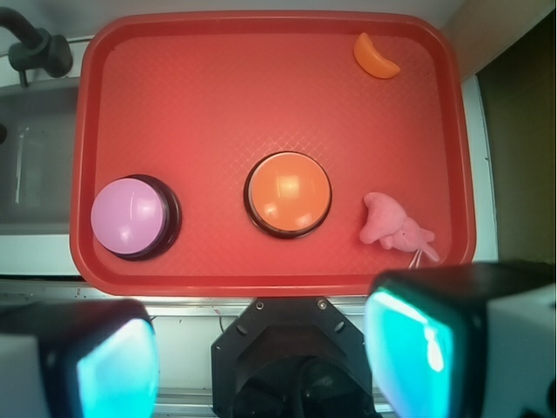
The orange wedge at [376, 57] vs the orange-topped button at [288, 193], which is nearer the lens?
The nearer one is the orange-topped button.
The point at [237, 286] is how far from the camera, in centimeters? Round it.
That's 28 cm.
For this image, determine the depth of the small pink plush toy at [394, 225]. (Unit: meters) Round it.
Its depth is about 0.28 m.
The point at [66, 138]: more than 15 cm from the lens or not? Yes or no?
yes
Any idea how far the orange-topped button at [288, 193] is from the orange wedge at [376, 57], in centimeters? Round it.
Looks like 19 cm.
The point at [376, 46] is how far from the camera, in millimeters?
It's about 321 mm away.
